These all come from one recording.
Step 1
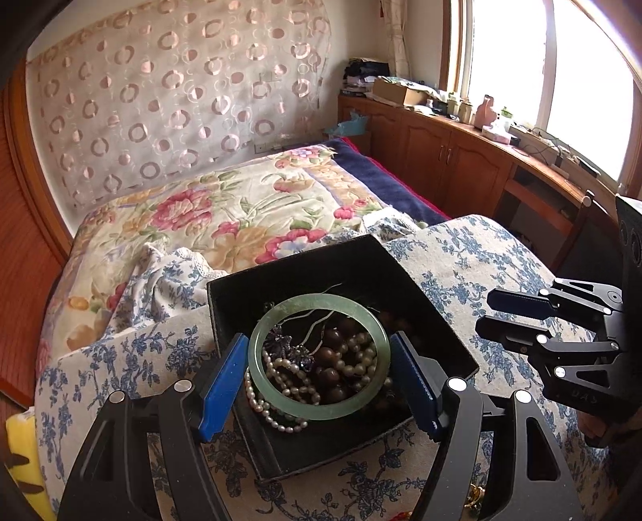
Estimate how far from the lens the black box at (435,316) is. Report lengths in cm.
13.9 cm

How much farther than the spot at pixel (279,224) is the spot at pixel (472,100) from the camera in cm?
38.2 cm

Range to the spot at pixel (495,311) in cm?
20.1 cm

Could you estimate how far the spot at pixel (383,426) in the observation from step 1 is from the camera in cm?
13.8 cm

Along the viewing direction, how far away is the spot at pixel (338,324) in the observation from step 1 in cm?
17.9 cm

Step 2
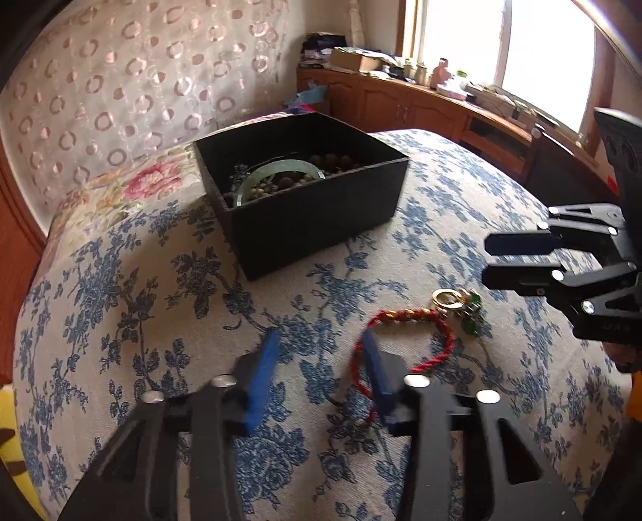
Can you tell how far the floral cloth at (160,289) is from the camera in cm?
14.6 cm

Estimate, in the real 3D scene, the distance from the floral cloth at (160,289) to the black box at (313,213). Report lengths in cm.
11.7 cm

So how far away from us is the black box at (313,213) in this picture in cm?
13.7 cm

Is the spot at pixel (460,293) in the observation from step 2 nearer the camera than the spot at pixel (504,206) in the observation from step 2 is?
yes

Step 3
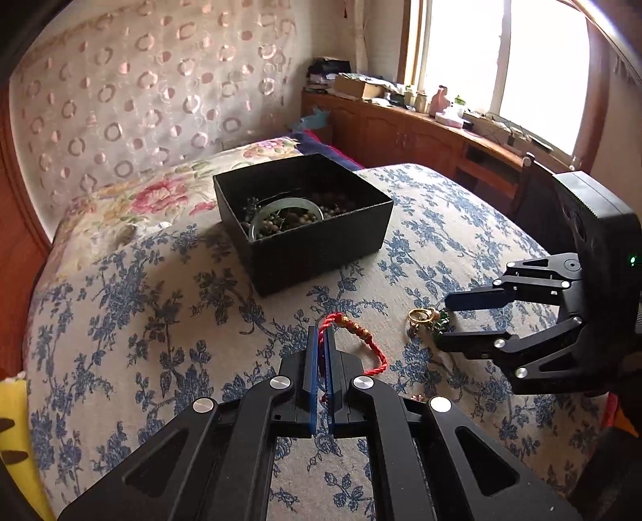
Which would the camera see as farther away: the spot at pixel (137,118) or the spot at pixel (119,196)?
the spot at pixel (137,118)

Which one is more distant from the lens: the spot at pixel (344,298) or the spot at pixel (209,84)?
the spot at pixel (209,84)

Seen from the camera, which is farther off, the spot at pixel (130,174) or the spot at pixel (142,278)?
the spot at pixel (130,174)

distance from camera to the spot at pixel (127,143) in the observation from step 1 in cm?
115.6 cm

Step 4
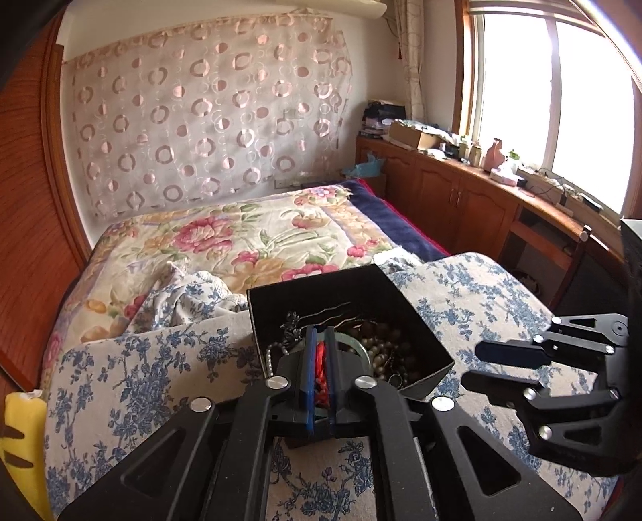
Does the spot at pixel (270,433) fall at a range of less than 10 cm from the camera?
yes

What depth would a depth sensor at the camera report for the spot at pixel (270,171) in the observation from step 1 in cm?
103.1 cm

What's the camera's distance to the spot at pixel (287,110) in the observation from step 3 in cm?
179.6 cm

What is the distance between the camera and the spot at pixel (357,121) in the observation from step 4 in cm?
184.7 cm

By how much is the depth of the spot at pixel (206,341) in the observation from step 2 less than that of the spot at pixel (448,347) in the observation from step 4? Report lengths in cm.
9.8 cm

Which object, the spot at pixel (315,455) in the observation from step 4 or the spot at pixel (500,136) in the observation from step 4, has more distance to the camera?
the spot at pixel (500,136) in the observation from step 4

